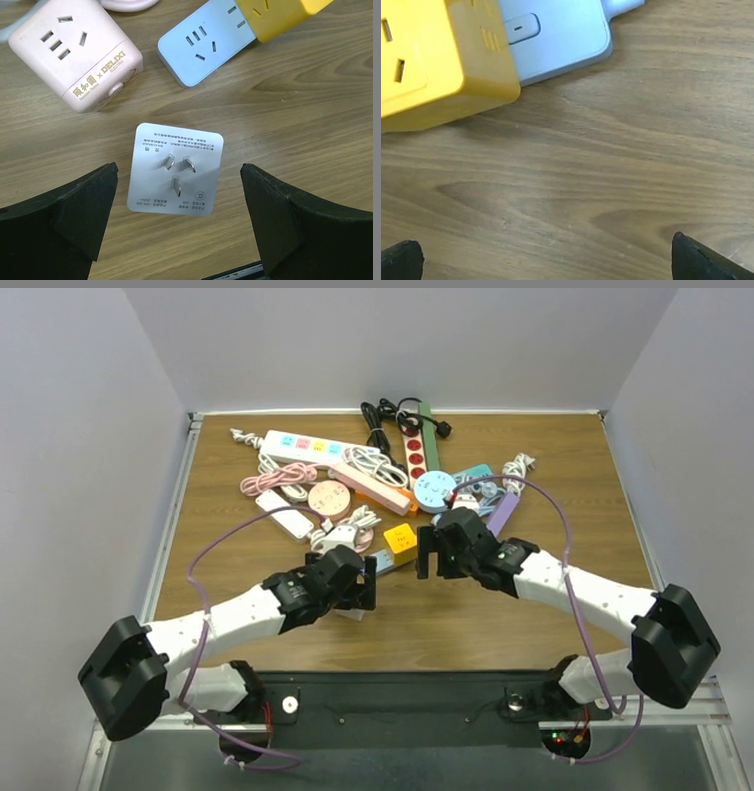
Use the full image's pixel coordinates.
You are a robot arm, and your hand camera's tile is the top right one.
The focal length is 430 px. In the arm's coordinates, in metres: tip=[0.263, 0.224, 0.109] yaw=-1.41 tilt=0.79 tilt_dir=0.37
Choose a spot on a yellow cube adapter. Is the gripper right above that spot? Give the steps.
Yellow cube adapter: pixel (394, 32)
Where the gripper would land: (584, 212)
Offset right in the picture ≈ -0.048 m
Offset up in the picture ≈ 0.074 m
Picture right, in the arm's axes = (cos(yaw), sin(yaw)) = (cos(-1.41), sin(-1.41)) = (0.160, -0.987)
Picture up, in the arm's axes = (-sin(yaw), cos(yaw)) = (0.987, 0.160)
Move = offset right × picture right + offset up × picture up = -0.048 × (0.160, -0.987) + 0.074 × (0.987, 0.160) = (0.065, 0.059) m
Target = tip + move = (0.263, 0.224) + (0.065, 0.059) = (0.328, 0.283) m
Distance to move = √(0.065² + 0.059²) = 0.088 m
Lined up (within 0.02 m)? 0.088 ≥ 0.02, so no
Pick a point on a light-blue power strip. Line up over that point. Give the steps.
Light-blue power strip: pixel (553, 25)
Where the gripper would land: (584, 212)
Offset right in the picture ≈ -0.007 m
Offset up in the picture ≈ 0.087 m
Picture right, in the arm's axes = (cos(yaw), sin(yaw)) = (cos(-1.41), sin(-1.41)) = (0.160, -0.987)
Picture up, in the arm's axes = (-sin(yaw), cos(yaw)) = (0.987, 0.160)
Move = offset right × picture right + offset up × picture up = -0.007 × (0.160, -0.987) + 0.087 × (0.987, 0.160) = (0.085, 0.021) m
Target = tip + move = (0.263, 0.224) + (0.085, 0.021) = (0.348, 0.245) m
Distance to move = √(0.085² + 0.021²) = 0.088 m
Lined up already (within 0.02 m)? 0.088 ≥ 0.02, so no
